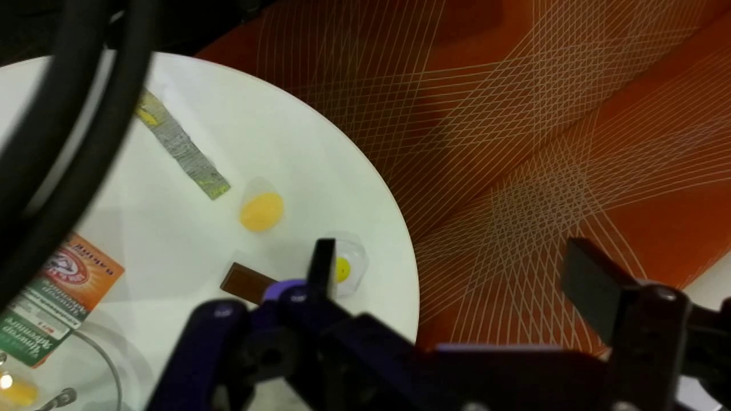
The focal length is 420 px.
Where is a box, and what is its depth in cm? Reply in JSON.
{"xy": [49, 310], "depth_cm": 31.7}
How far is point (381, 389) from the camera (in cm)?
8.0
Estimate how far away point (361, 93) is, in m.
0.75
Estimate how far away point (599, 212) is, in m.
0.67
